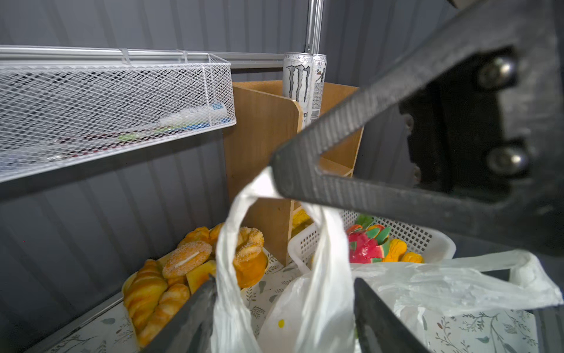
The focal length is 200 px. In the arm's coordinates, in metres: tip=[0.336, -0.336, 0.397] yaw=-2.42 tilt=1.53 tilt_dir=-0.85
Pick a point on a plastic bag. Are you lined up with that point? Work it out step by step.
Plastic bag: at (324, 325)
Going straight down, the gripper lands at: (280, 291)
Error right in the image: about 0.020 m
Error up in the image: about -0.011 m
Image right, in the arm's axes = (cos(yaw), sin(yaw)) = (cos(-2.42), sin(-2.42)) = (-0.751, -0.661)
Image up, in the arm's axes = (-sin(yaw), cos(yaw)) = (0.661, -0.751)
Move = error right * image right + error up * image up = 0.020 * (-0.751, -0.661) + (-0.011) * (0.661, -0.751) = (-0.022, -0.005) m
Target = tip + move = (0.336, -0.336) + (-0.022, -0.005) = (0.314, -0.341) m
Distance to move = sqrt((-0.022)^2 + (-0.005)^2) = 0.023 m
Lined up (within 0.02 m)? 0.023 >= 0.02, so no
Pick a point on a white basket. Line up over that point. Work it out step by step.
White basket: at (95, 108)
Going straight down, the gripper lands at: (280, 291)
Error right in the image: about -0.243 m
Error up in the image: about 0.215 m
Image right, in the arm's axes = (cos(yaw), sin(yaw)) = (cos(-2.42), sin(-2.42)) = (-0.751, -0.661)
Image up, in the arm's axes = (-sin(yaw), cos(yaw)) = (0.661, -0.751)
Move = error right * image right + error up * image up = -0.243 * (-0.751, -0.661) + 0.215 * (0.661, -0.751) = (0.325, -0.001) m
Target = tip + move = (0.336, -0.336) + (0.325, -0.001) = (0.661, -0.337) m
Distance to move = sqrt(0.325^2 + (-0.001)^2) = 0.325 m
Lined up to begin with (within 0.02 m)? 0.325 >= 0.02, so no
